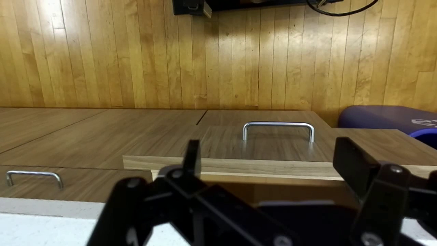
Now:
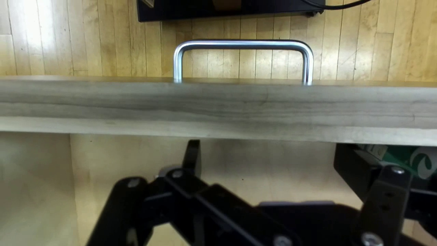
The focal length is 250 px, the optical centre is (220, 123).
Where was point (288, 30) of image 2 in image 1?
[302, 18]
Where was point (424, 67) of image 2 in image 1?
[423, 47]
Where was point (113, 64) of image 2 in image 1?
[151, 52]
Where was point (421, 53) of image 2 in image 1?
[421, 35]
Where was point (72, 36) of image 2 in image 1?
[116, 29]
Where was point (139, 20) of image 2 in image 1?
[174, 14]
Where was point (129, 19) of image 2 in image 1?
[164, 12]
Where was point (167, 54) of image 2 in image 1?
[197, 42]
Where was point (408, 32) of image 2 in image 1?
[409, 17]
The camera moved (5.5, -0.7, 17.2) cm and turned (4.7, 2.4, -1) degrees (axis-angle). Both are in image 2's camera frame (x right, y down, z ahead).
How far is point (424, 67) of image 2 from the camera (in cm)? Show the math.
Match in image 1: (423, 47)
Lens distortion: small
Without the rotation = (423, 47) rotated by (-4.7, -2.4, 1) degrees = (403, 74)
Disparity in x = 403 - 424 = -21 px
Pixels from centre = 403 - 220 = 183 px
Depth = (focal length * move right - pixels from centre * move ahead) / disparity = (250 * 5.5 - 183 * 17.2) / (-21) = (1375 - 3147.6) / (-21) = -1772.6 / (-21) = 84.4 cm
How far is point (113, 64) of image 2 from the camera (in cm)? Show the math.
Match in image 1: (151, 52)
Lens distortion: small
Without the rotation = (151, 52) rotated by (-4.7, -2.4, 1) degrees = (142, 72)
Disparity in x = 142 - 113 = 29 px
Pixels from centre = 142 - 220 = -78 px
Depth = (focal length * move right - pixels from centre * move ahead) / disparity = (250 * 5.5 - (-78) * 17.2) / 29 = (1375 - (-1341.6)) / 29 = 2716.6 / 29 = 93.7 cm
